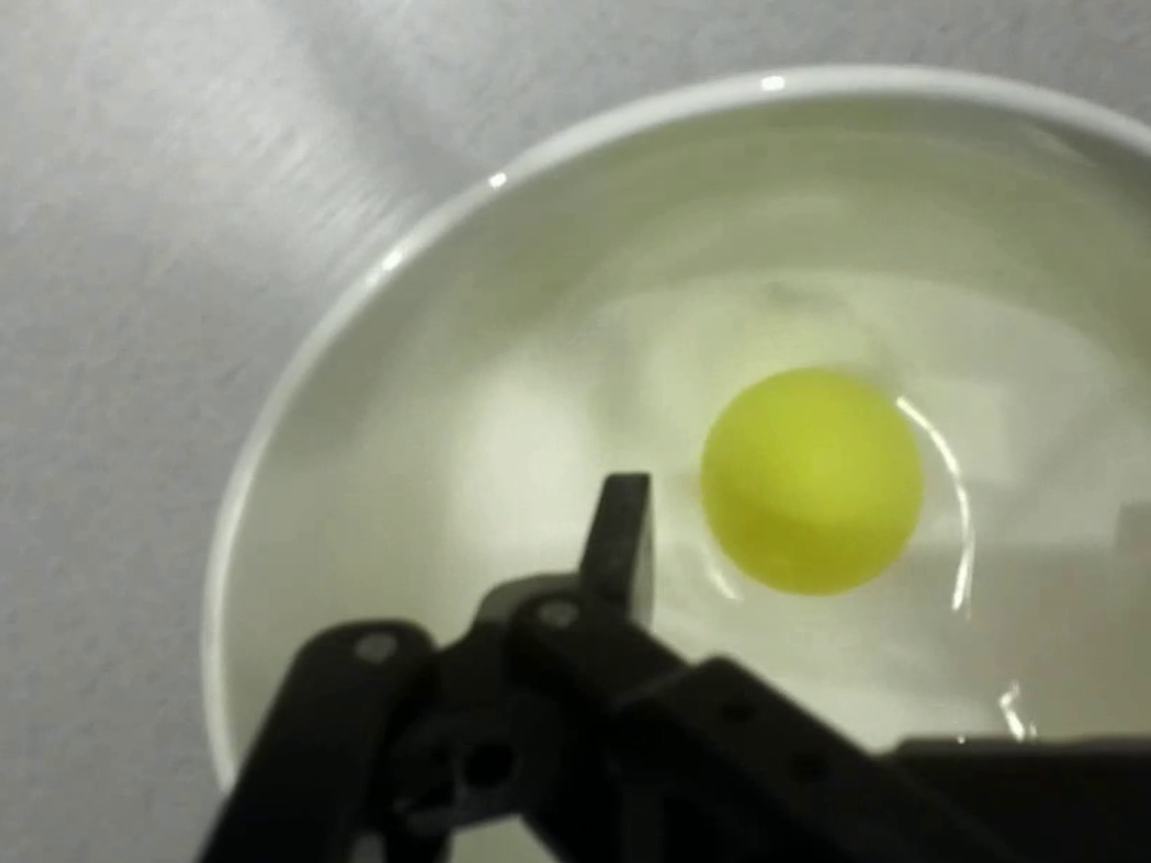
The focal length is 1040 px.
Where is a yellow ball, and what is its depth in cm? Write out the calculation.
Location: (813, 466)
Opposite edges: (811, 368), (811, 593)
Apparent size = 593 - 368 = 225 px
Real size: about 4.0 cm
Distance from the camera = focal length * real size / apparent size = 1040 * 4.0 / 225 = 18.5 cm
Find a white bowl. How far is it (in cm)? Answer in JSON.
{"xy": [422, 433], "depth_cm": 17.1}
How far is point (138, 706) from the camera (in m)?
0.231
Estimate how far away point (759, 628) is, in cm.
21.0
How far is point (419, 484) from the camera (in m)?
0.178
